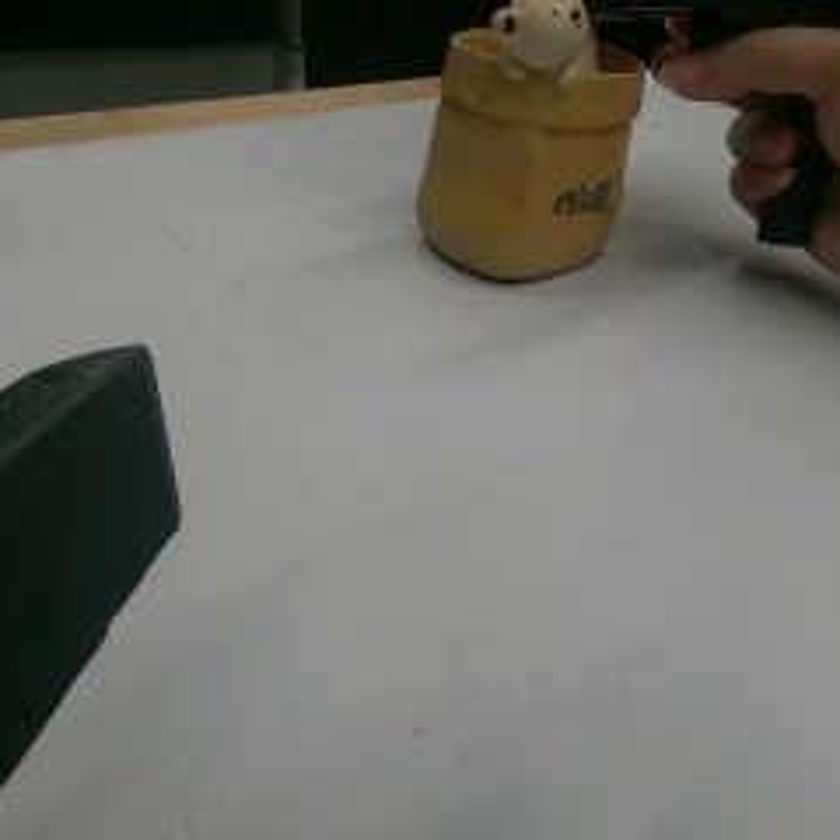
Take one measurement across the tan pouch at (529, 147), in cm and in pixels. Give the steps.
Real span ≈ 7.1 cm
Opposite edges: (503, 277), (544, 74)
Span in pixels = sqrt((544 - 503)^2 + (277 - 74)^2) = 207 px
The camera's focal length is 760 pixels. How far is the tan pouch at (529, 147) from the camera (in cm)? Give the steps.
Depth = focal length * real span / span in pixels = 760 * 7.1 / 207 = 26.1 cm
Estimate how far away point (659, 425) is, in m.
0.235
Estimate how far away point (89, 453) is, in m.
0.073
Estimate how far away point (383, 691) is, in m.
0.149
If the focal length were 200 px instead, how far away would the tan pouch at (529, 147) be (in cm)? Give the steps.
Depth = focal length * real span / span in pixels = 200 * 7.1 / 207 = 6.9 cm
